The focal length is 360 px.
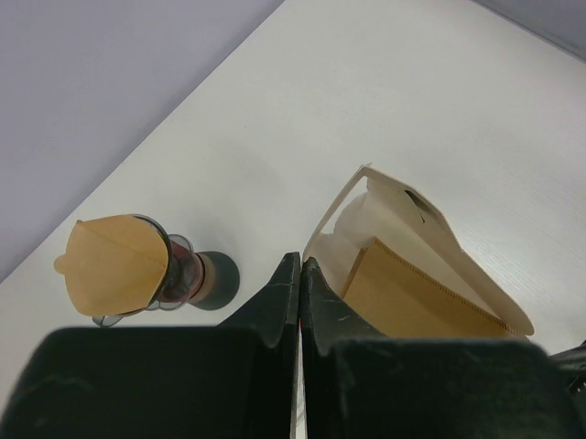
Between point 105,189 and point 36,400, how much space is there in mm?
698

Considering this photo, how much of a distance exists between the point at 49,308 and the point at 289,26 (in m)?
0.655

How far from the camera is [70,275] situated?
0.348 m

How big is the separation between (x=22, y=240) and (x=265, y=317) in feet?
2.342

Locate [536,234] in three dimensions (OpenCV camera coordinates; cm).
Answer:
(32.7, 2.0, 48.5)

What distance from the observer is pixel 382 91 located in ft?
1.908

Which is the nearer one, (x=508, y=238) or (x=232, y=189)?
(x=508, y=238)

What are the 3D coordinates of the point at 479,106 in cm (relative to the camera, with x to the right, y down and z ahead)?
(27.9, -17.4, 54.4)

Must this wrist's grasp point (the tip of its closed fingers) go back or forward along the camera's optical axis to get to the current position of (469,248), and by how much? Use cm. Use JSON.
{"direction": "forward", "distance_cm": 34.8}

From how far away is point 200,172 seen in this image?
2.010ft

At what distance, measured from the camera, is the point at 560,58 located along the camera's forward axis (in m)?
0.537

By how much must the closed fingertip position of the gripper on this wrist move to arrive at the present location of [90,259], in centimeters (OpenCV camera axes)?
(-21.1, 2.1, 21.1)

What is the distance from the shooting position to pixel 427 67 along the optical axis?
57.7cm

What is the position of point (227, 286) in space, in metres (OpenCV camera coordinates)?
(-0.102, 0.097, 0.523)

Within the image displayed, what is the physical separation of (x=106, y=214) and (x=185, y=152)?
0.179 meters

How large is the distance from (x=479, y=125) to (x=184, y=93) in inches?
19.94

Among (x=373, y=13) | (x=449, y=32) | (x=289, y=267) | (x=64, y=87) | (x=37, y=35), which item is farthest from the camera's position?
(x=373, y=13)

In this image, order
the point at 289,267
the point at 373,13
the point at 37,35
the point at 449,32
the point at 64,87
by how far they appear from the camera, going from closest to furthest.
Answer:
the point at 289,267 → the point at 37,35 → the point at 64,87 → the point at 449,32 → the point at 373,13

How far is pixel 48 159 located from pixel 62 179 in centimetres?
5.1

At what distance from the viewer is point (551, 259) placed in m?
0.474

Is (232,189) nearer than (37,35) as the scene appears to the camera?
No

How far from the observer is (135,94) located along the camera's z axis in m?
0.588

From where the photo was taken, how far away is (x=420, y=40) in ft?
1.939

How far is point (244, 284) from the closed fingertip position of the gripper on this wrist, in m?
0.416

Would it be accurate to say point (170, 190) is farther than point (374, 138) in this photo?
Yes

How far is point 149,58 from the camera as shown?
22.16 inches

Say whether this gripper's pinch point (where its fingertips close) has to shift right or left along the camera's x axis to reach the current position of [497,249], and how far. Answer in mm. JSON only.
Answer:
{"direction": "right", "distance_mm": 275}
